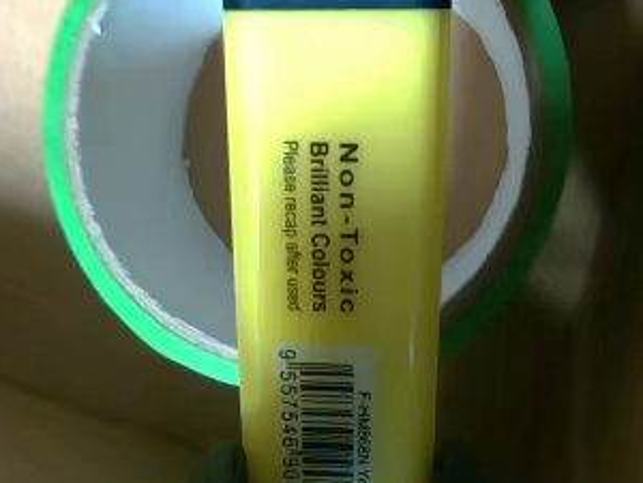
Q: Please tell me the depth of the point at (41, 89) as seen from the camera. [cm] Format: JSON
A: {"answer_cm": 17.6}
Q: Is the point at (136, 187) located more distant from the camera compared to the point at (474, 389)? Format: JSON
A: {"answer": false}
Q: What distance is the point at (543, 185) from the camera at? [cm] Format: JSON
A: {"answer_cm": 10.5}
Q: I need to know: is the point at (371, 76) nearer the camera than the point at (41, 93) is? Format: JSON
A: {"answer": true}
